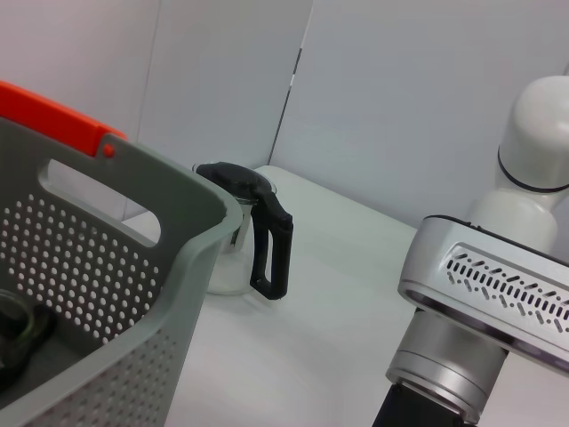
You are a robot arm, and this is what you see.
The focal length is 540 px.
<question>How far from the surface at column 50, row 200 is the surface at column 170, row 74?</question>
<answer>26.1 centimetres</answer>
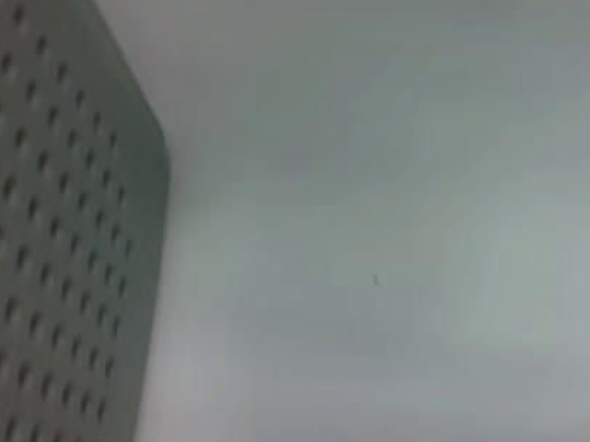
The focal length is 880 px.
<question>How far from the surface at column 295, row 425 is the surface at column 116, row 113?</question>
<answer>9.6 centimetres</answer>
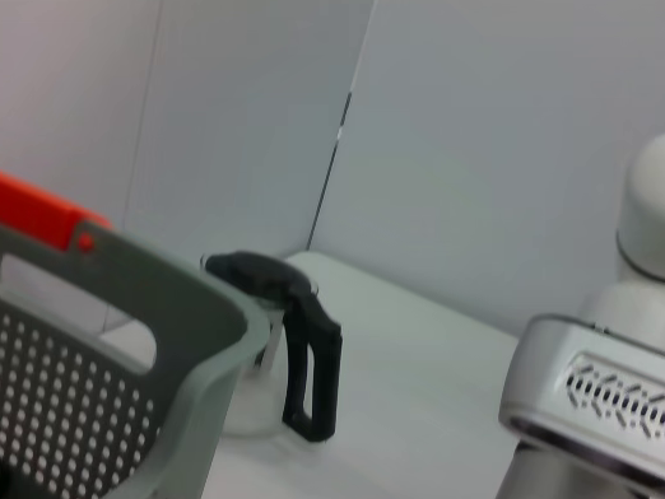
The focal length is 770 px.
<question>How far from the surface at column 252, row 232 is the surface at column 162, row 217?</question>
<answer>17.1 centimetres</answer>
